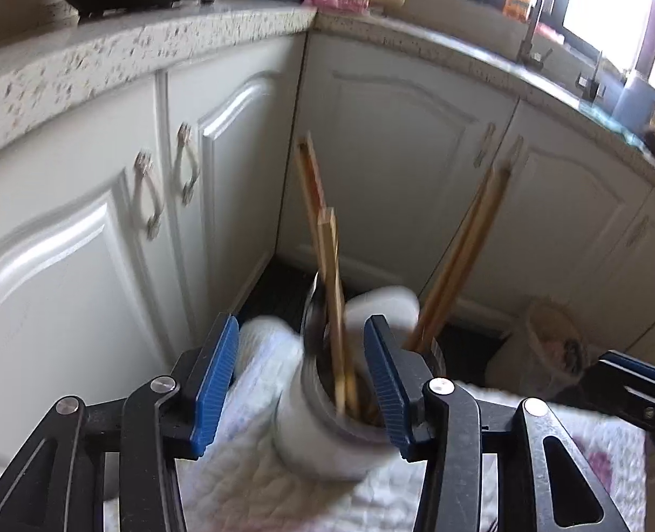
Guess how far the white corner cabinets at 49,302 is from the lens. Use cm. Just the number.

20.8

How far back from the lens is the spot at 196,431? Use cm. Just the number.

6.8

Can you measure the quilted white cloth at 260,512 to the white utensil holder at 331,435? Use cm. Just the number.

12.1

Say whether the quilted white cloth at 260,512 is located less than 10 cm from the camera that shot this.

no

What's the z-distance of the white utensil holder at 331,435 from the camera? Use cm. Just the number.

16.4

Give me the range from the camera to the spot at 95,142. Use cm. Just the number.

20.4

